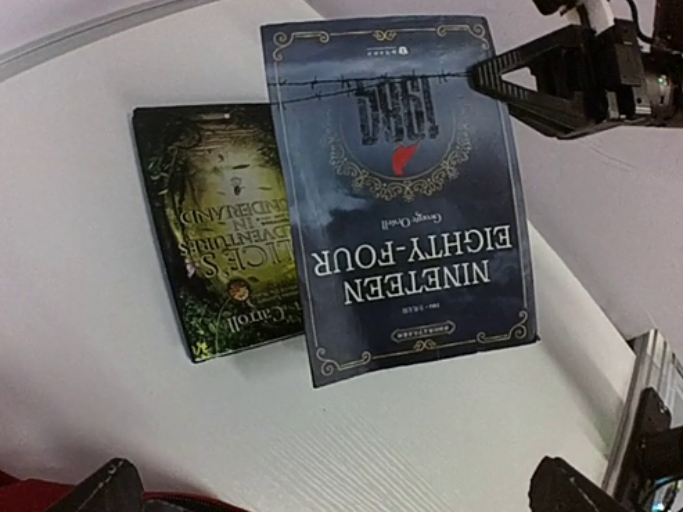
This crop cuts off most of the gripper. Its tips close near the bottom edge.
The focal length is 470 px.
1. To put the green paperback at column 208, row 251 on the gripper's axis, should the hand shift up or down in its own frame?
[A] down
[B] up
A
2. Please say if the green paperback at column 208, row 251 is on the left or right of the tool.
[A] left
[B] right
A
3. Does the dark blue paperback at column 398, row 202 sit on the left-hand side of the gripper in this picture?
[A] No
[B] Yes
A
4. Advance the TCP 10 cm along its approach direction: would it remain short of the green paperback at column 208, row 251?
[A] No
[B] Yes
B
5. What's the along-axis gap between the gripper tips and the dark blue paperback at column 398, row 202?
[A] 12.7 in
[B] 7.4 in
B
